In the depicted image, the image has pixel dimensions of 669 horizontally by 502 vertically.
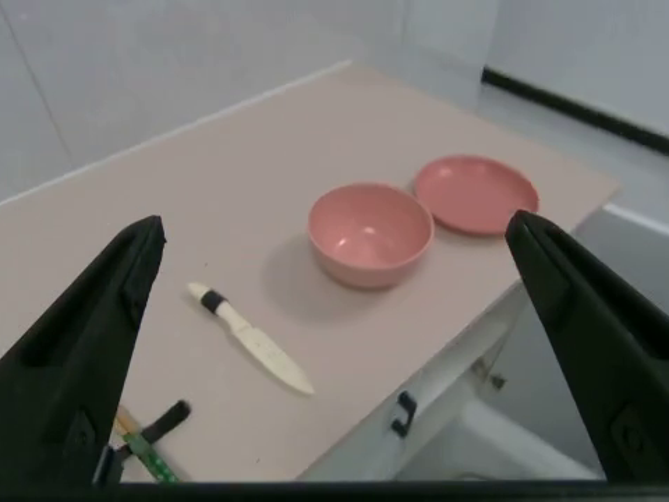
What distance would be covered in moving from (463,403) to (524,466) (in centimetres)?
23.1

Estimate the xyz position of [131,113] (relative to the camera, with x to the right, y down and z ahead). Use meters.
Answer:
(-0.338, -0.229, 0.740)

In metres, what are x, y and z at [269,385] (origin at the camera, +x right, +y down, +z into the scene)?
(-0.067, 0.139, 0.467)

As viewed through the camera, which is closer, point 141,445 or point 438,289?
point 141,445

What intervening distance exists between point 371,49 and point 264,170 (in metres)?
0.51

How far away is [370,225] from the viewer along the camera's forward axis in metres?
0.61

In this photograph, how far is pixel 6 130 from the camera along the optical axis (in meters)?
0.62

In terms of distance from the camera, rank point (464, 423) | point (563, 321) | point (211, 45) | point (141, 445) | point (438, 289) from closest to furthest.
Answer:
point (563, 321) → point (141, 445) → point (438, 289) → point (211, 45) → point (464, 423)

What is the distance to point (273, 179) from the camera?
73.5cm

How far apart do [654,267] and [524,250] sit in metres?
0.73

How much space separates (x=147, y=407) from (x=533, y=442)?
1087 millimetres

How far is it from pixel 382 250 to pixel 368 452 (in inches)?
10.57

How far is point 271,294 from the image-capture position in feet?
1.82

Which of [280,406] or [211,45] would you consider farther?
[211,45]

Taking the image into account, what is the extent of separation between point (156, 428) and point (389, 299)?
0.29 m

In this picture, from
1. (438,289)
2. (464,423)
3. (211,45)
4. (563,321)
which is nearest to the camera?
(563,321)

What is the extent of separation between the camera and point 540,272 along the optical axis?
0.379ft

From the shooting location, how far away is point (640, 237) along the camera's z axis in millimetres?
701

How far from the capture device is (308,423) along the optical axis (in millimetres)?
439

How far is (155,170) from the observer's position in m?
0.75

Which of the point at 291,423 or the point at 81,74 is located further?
the point at 81,74

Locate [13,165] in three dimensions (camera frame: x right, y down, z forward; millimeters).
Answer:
(-479, -128, 650)

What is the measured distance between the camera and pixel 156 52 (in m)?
0.72
